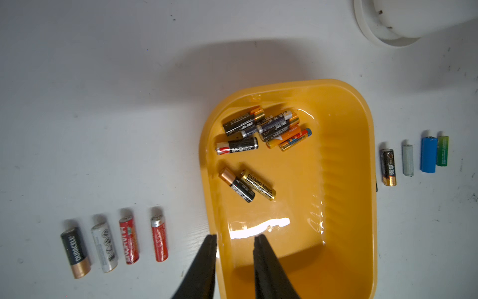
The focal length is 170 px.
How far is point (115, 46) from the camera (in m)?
0.17
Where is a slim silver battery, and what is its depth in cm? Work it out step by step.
Location: (100, 231)
Edges: (98, 223), (112, 270)
Apparent size = √((112 − 98)² + (270 − 223)²) = 49 px
Real size ≈ 5.0 cm
Depth = focal length × real size ÷ apparent size = 170 × 5.0 ÷ 49 = 17.3 cm
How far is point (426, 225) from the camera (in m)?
0.27
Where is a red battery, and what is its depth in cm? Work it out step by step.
Location: (127, 221)
Edges: (125, 216), (133, 263)
Apparent size = √((133 − 125)² + (263 − 216)²) = 48 px
Real size ≈ 5.0 cm
Depth = focal length × real size ÷ apparent size = 170 × 5.0 ÷ 48 = 17.7 cm
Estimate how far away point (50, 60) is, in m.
0.17
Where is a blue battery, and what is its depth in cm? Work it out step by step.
Location: (429, 141)
Edges: (427, 172), (429, 136)
Apparent size = √((429 − 427)² + (172 − 136)²) = 36 px
Real size ≈ 5.0 cm
Depth = focal length × real size ÷ apparent size = 170 × 5.0 ÷ 36 = 23.6 cm
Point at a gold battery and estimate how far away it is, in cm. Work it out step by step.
Location: (249, 179)
Edges: (241, 172), (274, 197)
Apparent size = √((274 − 241)² + (197 − 172)²) = 41 px
Real size ≈ 5.2 cm
Depth = focal length × real size ÷ apparent size = 170 × 5.2 ÷ 41 = 21.6 cm
